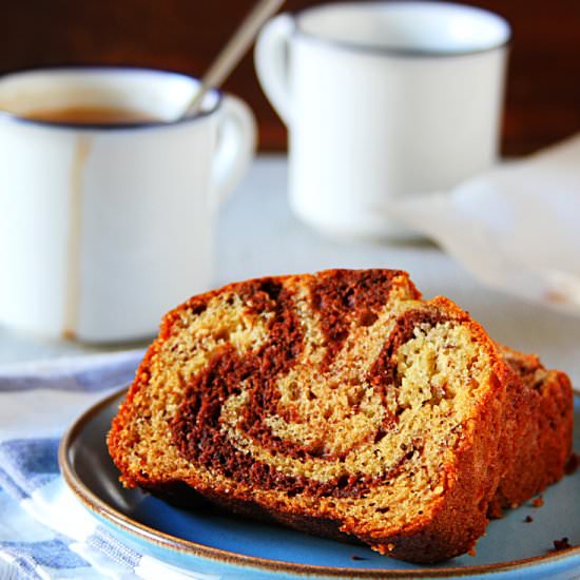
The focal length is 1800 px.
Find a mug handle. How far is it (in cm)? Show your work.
Pixel: (232, 147)
Edges: (215, 208), (239, 99)
Size in the image = √((239 − 215)² + (208 − 99)²) = 112 px
Actual size ≈ 4.0 cm
Distance from the camera = focal length × actual size / size in the image = 1800 × 4.0 / 112 = 64.3 cm
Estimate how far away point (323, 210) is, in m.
0.70
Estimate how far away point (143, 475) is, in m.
0.46
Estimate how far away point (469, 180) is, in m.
0.69
